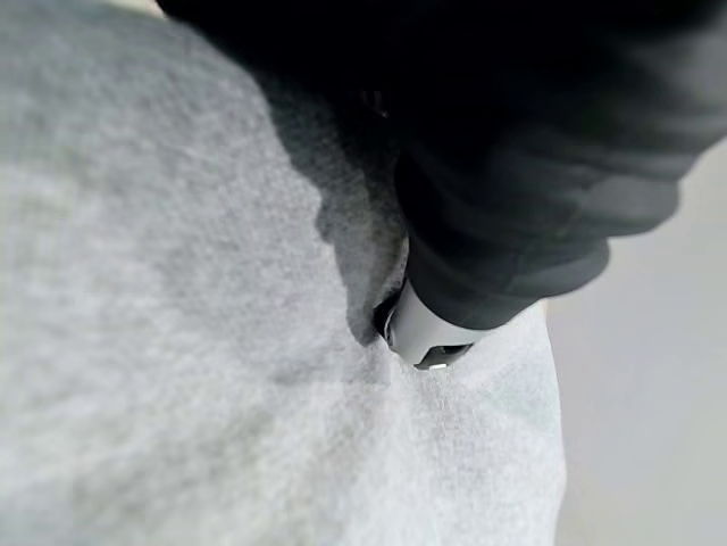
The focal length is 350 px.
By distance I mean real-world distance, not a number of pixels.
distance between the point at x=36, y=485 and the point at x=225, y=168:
5.7 centimeters
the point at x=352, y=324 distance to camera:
8.9 centimeters
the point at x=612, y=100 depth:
4.5 centimeters
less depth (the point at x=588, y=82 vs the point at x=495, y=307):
the point at x=588, y=82
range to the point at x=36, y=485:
4.6 centimeters
